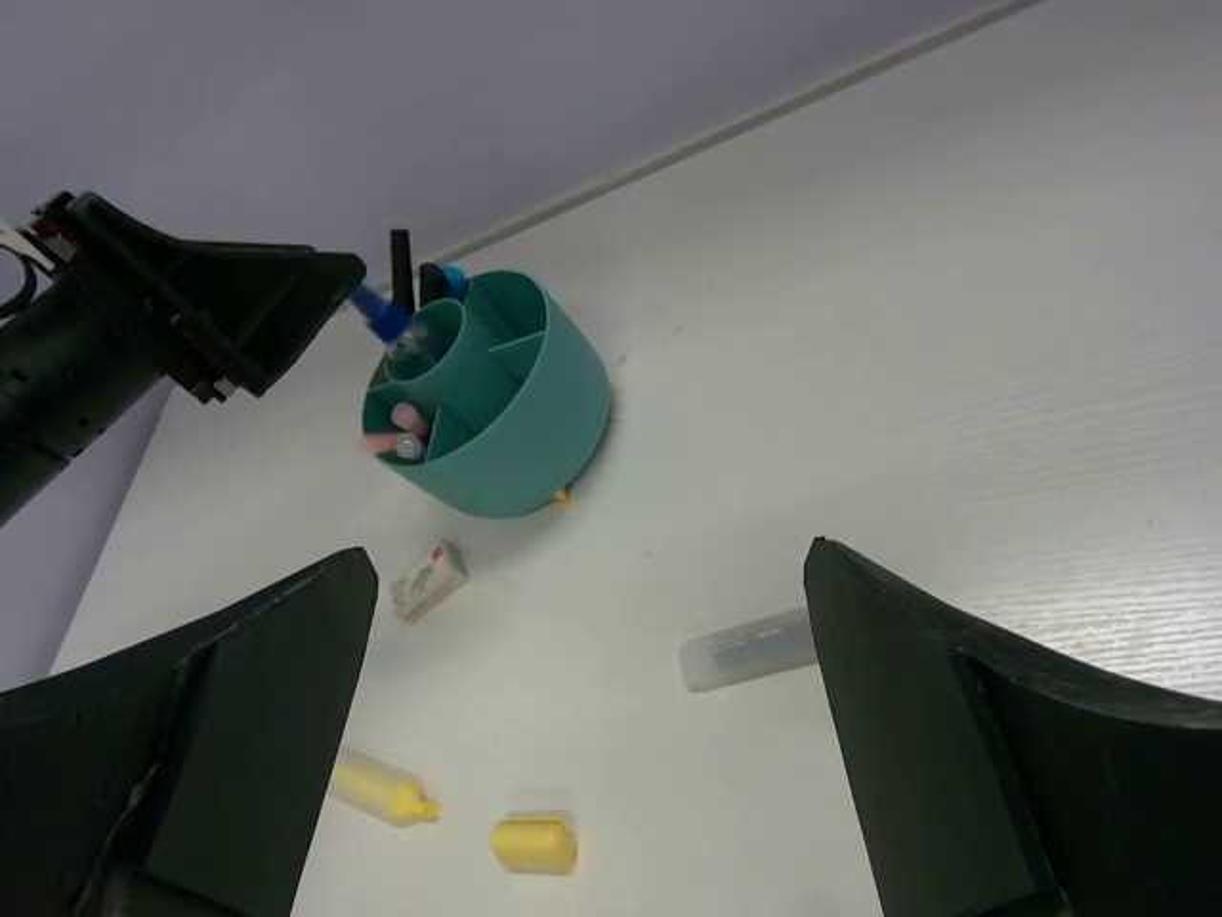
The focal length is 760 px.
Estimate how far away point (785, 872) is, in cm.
32.4
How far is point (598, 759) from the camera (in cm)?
39.5
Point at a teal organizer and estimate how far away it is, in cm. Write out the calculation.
Location: (545, 400)
Edge pixels: (424, 489), (561, 310)
Size in pixels = sqrt((561 - 424)^2 + (489 - 310)^2) = 225 px
True size ≈ 13.4 cm
Depth = focal length * true size / size in pixels = 760 * 13.4 / 225 = 45.3 cm
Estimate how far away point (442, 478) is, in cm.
44.4
